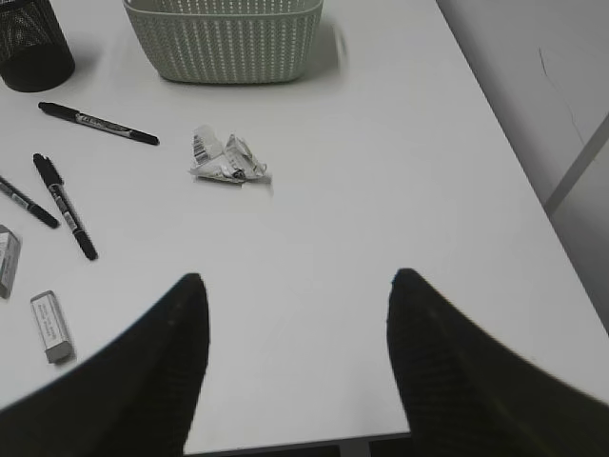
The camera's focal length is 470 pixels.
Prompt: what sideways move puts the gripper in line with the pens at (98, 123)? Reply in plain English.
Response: 7.7 in to the left, approximately.

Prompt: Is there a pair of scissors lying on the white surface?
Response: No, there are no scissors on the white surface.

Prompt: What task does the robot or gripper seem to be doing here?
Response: It seems to be tidying up the table, perhaps by putting the scattered items into containers.

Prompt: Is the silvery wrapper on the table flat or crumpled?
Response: The silvery wrapper is crumpled.

